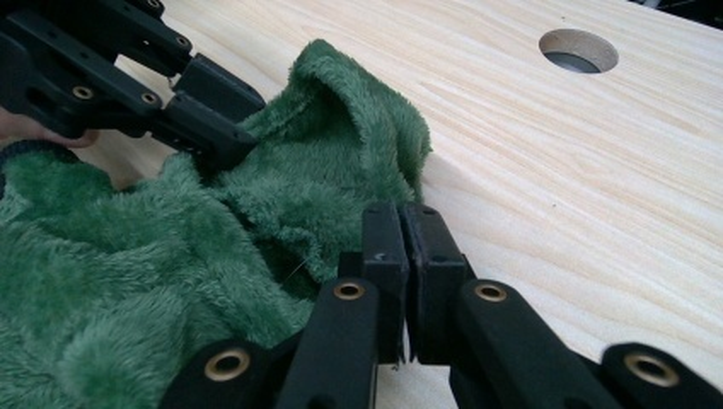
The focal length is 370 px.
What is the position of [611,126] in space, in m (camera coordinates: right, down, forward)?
(0.140, -0.043, 0.205)

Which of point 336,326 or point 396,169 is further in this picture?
point 396,169

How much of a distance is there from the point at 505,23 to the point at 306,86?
0.611 ft

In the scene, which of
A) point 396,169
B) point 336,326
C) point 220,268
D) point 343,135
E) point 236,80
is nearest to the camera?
point 336,326

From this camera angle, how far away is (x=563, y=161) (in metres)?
0.192

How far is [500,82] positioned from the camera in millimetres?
227

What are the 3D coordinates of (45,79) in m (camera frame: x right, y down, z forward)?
(-0.086, -0.034, 0.100)

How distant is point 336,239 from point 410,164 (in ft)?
0.180

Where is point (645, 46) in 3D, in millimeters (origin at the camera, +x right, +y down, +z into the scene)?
(191, -106, 247)

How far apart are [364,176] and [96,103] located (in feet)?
0.291

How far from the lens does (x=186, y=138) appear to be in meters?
0.154

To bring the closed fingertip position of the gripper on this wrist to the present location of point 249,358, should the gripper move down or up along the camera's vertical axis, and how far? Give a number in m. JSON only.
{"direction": "down", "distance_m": 0.017}

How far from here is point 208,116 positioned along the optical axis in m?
0.157

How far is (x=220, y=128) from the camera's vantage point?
6.15 inches

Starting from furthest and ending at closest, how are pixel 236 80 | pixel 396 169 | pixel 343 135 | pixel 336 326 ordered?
pixel 236 80, pixel 343 135, pixel 396 169, pixel 336 326

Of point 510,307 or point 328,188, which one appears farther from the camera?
point 328,188

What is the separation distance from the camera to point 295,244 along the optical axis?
12.9 cm

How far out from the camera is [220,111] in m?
0.191

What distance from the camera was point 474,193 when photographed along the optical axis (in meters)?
0.181

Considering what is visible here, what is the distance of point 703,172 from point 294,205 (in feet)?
0.674

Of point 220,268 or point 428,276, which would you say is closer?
point 428,276

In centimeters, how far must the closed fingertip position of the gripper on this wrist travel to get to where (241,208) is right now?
5.5

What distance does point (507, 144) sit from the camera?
19.9 centimetres

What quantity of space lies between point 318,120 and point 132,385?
0.115 meters

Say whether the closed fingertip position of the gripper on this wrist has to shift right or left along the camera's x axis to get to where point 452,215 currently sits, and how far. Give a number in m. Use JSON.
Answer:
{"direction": "right", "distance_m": 0.034}

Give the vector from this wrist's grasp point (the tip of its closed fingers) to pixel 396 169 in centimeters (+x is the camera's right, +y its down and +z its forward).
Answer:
(0.4, -1.9, 2.6)

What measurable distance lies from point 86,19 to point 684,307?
27.6 cm
